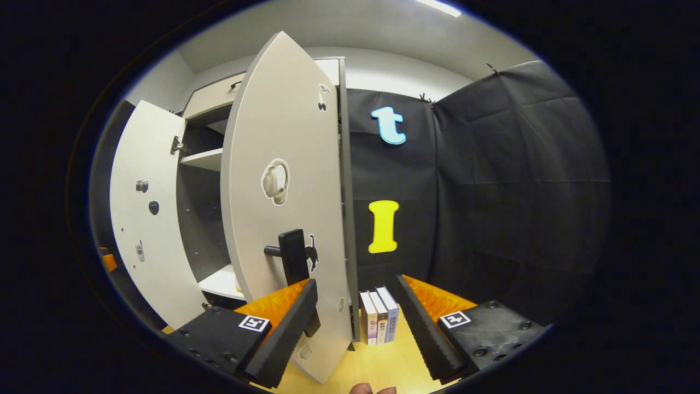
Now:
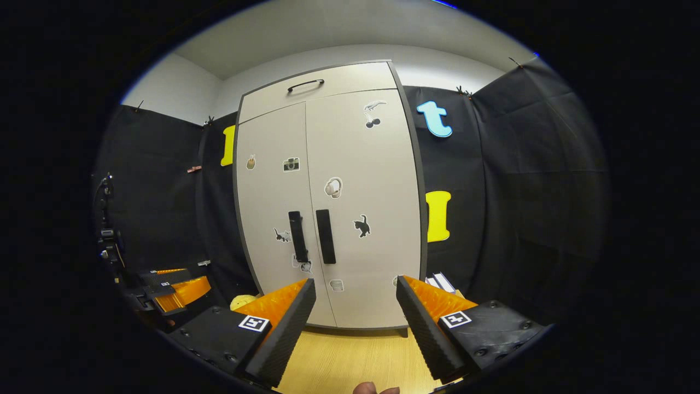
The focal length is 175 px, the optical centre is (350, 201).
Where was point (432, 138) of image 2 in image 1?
[383, 145]
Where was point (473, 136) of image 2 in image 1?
[428, 145]
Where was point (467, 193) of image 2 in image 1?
[417, 204]
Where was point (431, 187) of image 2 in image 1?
[378, 196]
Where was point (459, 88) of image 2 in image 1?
[422, 96]
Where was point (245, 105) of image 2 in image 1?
[192, 102]
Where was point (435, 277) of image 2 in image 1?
[377, 291]
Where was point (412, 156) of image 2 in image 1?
[339, 159]
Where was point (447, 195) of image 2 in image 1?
[395, 204]
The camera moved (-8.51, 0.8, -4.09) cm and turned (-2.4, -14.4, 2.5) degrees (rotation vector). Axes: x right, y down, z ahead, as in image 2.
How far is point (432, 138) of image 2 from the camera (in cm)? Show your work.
Match in image 1: (383, 145)
Lens distortion: too large to triangulate
Depth ≈ 89.0 cm
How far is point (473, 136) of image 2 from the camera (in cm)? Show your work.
Match in image 1: (428, 145)
Lens distortion: too large to triangulate
Depth ≈ 86.3 cm
